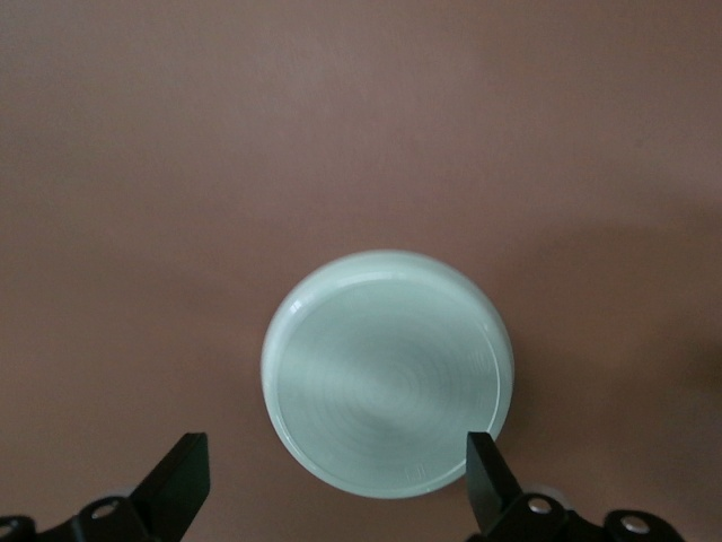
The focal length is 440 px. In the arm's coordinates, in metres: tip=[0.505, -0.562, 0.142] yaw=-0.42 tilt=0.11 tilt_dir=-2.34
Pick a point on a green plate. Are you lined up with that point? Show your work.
Green plate: at (387, 361)
Spot straight below the gripper: (358, 322)
Offset right in the image ≈ 0.020 m
Offset up in the image ≈ -0.018 m
Image right, in the arm's axes = (cos(yaw), sin(yaw)) = (cos(-0.42), sin(-0.42)) = (0.913, -0.408)
Image up, in the arm's axes = (-sin(yaw), cos(yaw)) = (0.408, 0.913)
Move = offset right × image right + offset up × image up = 0.020 × (0.913, -0.408) + (-0.018) × (0.408, 0.913) = (0.011, -0.025) m
New position = tip + move = (0.505, -0.562) + (0.011, -0.025) = (0.516, -0.587) m
Length of the move = √(0.011² + (-0.025)²) = 0.027 m
Lined up (within 0.02 m)? 0.027 ≥ 0.02, so no
